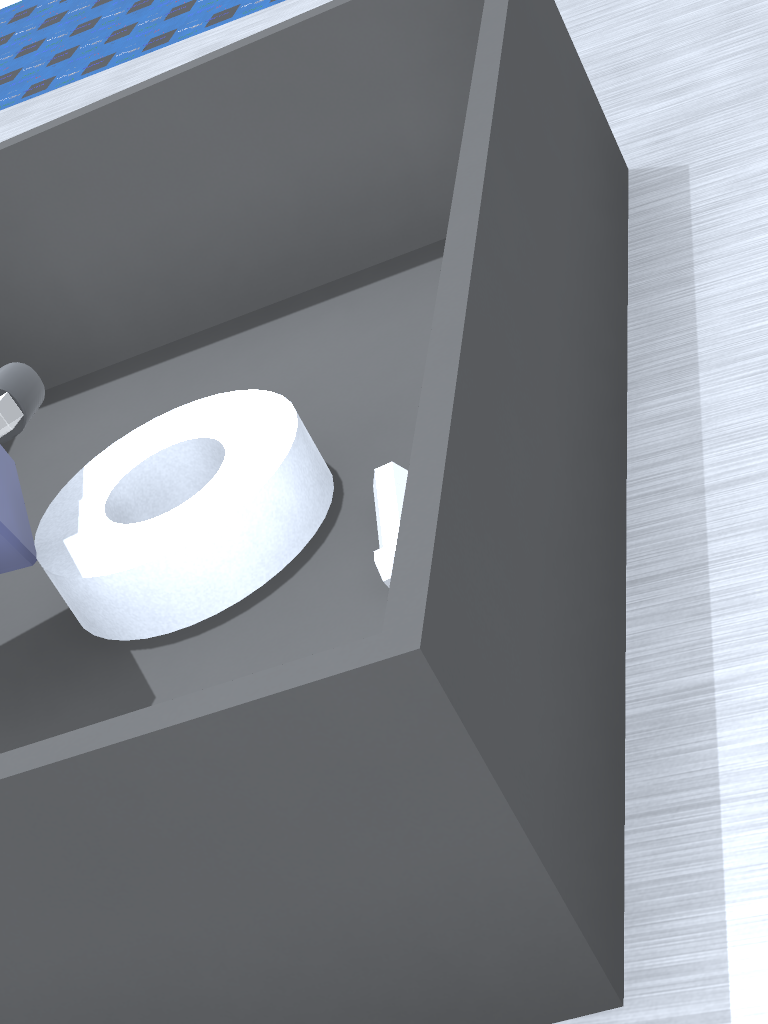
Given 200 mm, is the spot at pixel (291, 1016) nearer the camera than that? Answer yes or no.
No.
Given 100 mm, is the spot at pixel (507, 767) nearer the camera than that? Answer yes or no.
No.
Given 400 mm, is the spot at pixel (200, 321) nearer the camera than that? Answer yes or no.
No.
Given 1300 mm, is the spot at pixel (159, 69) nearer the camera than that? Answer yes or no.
Yes.
